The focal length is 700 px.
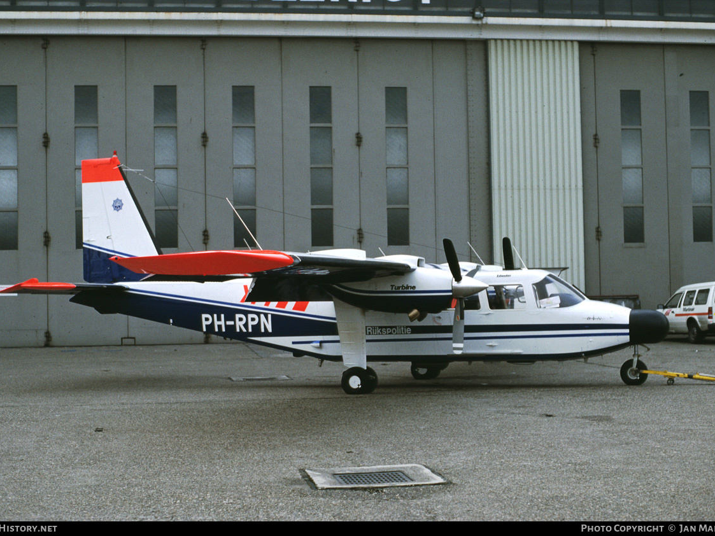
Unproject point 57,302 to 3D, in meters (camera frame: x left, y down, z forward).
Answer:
(9.47, 1.10, 22.15)

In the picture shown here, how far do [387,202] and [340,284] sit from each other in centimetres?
1177

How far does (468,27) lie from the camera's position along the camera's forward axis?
75.6 feet

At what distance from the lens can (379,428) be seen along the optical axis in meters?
8.38

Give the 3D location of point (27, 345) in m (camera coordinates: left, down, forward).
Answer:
(10.37, 2.45, 22.01)

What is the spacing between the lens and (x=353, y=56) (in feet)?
75.7

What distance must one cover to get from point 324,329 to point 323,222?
34.0 ft

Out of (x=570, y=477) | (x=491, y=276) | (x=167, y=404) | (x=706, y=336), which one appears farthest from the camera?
(x=706, y=336)

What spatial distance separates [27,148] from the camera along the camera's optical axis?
873 inches

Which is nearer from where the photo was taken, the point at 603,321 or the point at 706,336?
the point at 603,321

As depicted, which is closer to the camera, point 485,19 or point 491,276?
point 491,276

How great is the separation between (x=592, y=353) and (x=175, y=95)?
16221 mm

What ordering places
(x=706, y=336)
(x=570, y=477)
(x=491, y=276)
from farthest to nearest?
(x=706, y=336)
(x=491, y=276)
(x=570, y=477)

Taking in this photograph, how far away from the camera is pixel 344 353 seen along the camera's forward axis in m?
11.8

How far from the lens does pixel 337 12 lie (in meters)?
23.1

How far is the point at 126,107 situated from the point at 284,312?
12.7m

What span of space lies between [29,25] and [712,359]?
848 inches

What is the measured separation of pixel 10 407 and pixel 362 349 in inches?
212

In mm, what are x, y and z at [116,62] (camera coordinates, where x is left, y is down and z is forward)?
(7723, -6592, 22438)

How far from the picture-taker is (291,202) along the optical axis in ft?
74.6

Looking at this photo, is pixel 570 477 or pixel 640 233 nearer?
pixel 570 477

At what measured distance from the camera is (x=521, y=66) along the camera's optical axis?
23.4 m

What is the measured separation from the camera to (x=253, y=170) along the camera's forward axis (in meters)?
22.7
